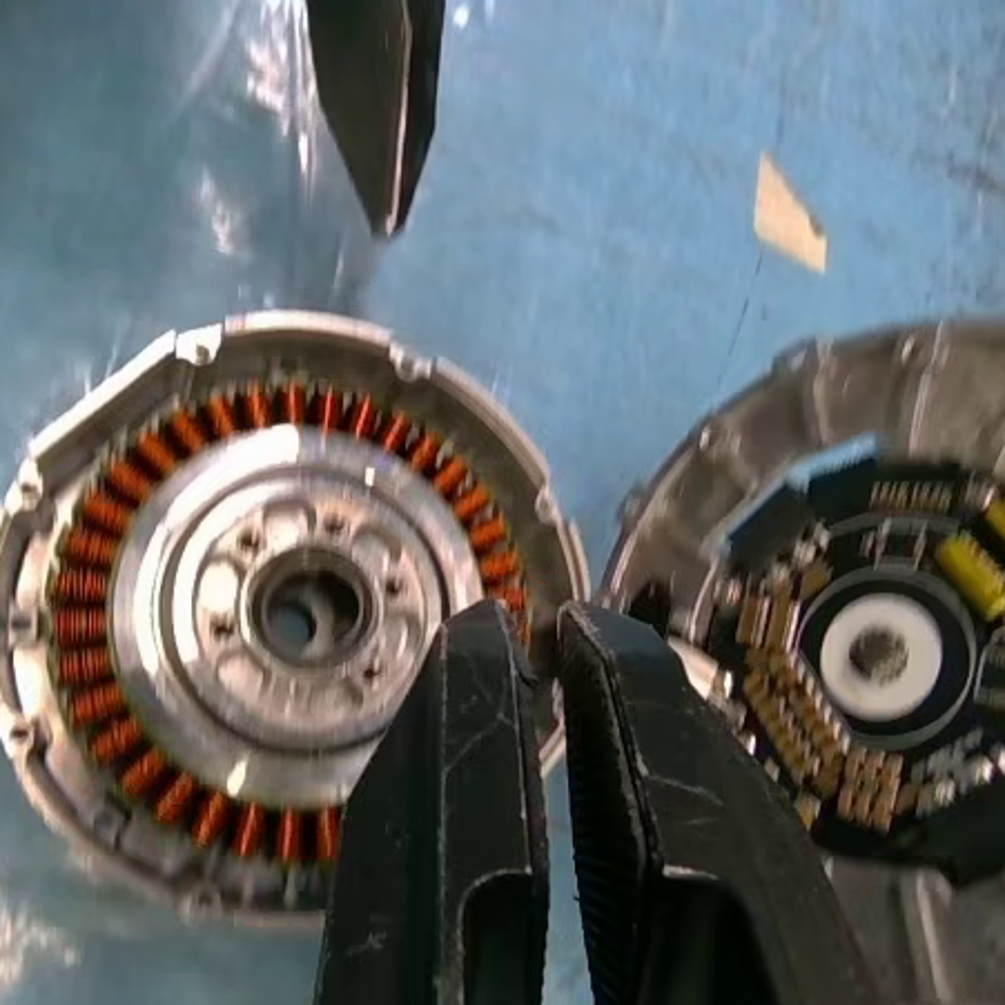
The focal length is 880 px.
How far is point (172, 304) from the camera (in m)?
0.18
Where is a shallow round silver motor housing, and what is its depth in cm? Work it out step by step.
Location: (235, 544)
Edges: (45, 815), (458, 372)
Size in the image = sqrt((458 - 45)^2 + (815 - 372)^2) = 606 px
Physical size ≈ 9.0 cm
Distance from the camera = focal length * physical size / size in the image = 880 * 9.0 / 606 = 13.1 cm
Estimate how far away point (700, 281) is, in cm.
22.6
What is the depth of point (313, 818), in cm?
13.1
